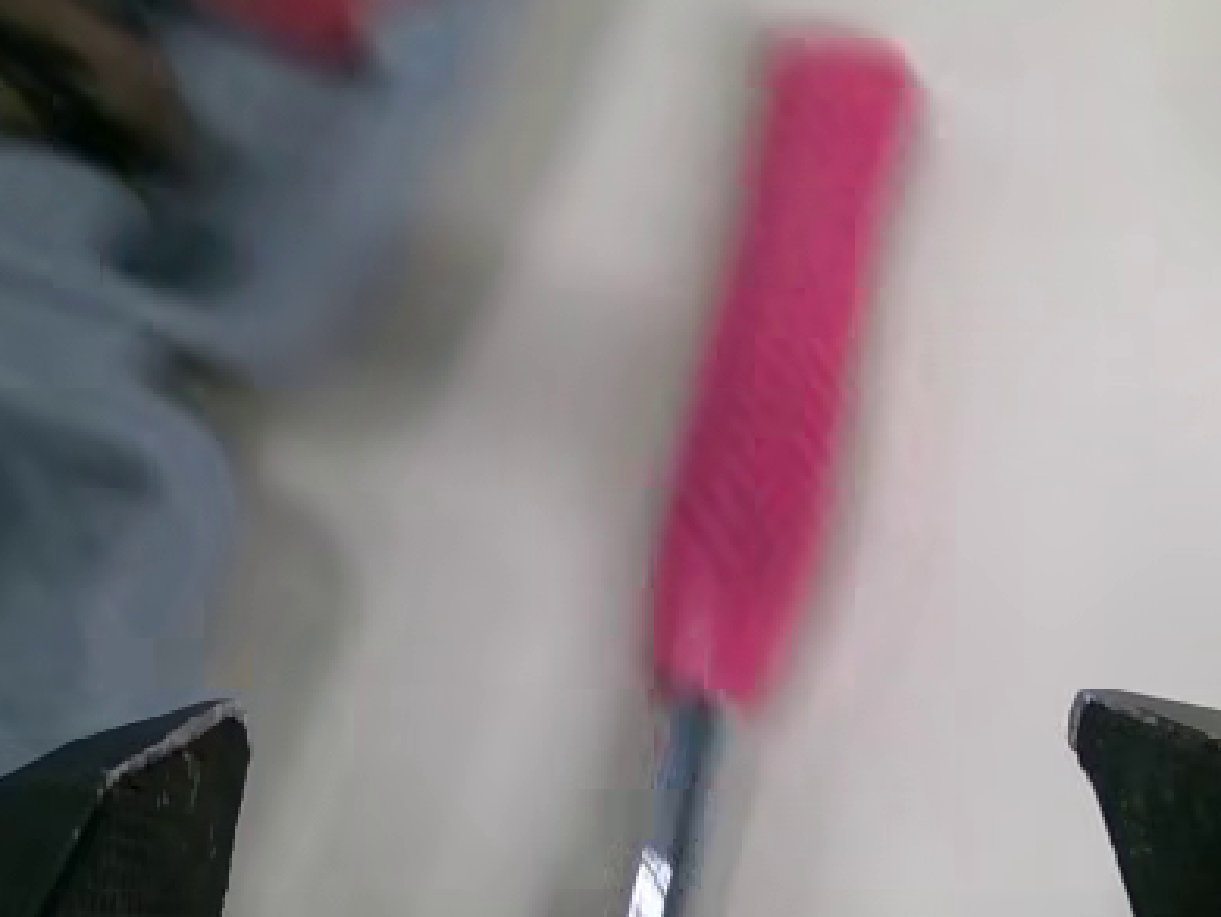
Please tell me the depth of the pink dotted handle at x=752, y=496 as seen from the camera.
16.2 cm
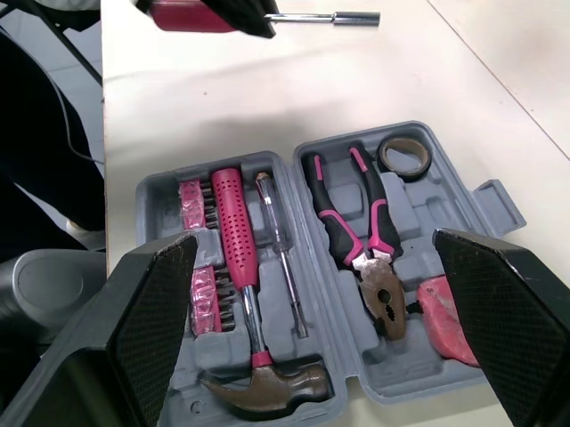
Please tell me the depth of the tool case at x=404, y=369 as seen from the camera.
20.5 cm
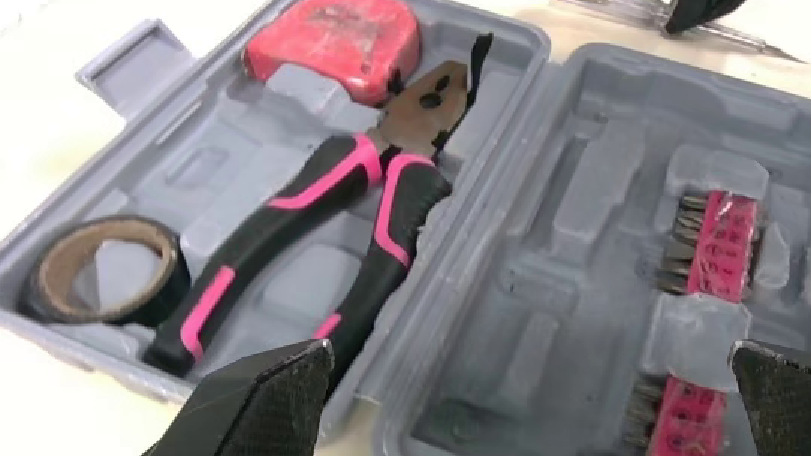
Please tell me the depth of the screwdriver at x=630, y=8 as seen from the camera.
28.9 cm
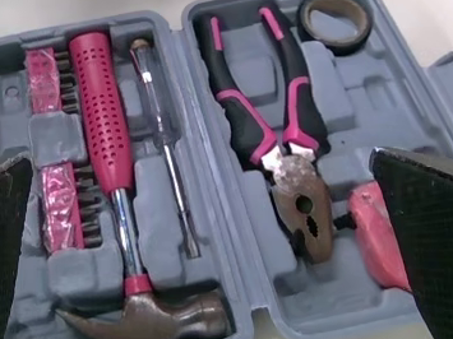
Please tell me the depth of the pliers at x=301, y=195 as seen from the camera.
24.2 cm
